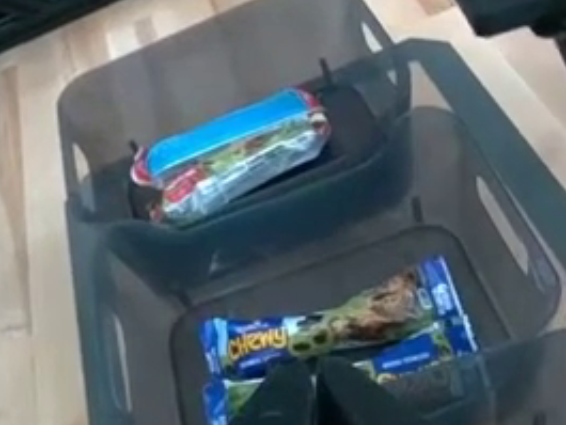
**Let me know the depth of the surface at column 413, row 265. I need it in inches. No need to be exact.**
About 14 in from the camera.

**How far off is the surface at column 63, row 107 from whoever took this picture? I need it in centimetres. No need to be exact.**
That's 44 cm.

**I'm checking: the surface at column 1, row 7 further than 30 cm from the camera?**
Yes.

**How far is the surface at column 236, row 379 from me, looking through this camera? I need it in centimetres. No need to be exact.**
Roughly 35 cm.

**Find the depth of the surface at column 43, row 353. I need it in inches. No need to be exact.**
It's about 17 in away.

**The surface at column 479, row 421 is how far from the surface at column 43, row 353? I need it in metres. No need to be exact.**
My estimate is 0.27 m.

